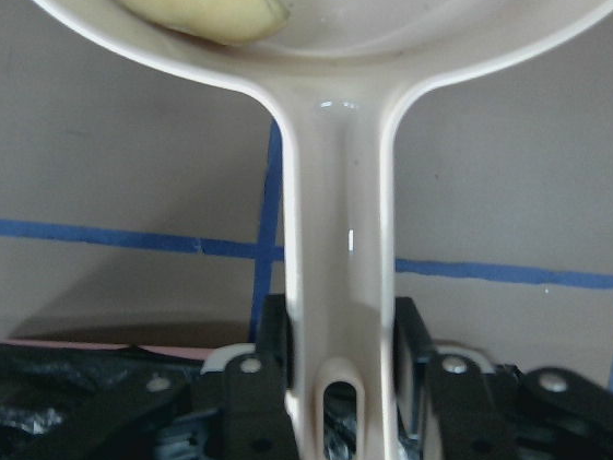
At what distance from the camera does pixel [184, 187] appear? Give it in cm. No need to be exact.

29 centimetres.

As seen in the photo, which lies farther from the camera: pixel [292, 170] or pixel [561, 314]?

Pixel [561, 314].

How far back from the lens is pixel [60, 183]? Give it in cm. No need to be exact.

29 centimetres.

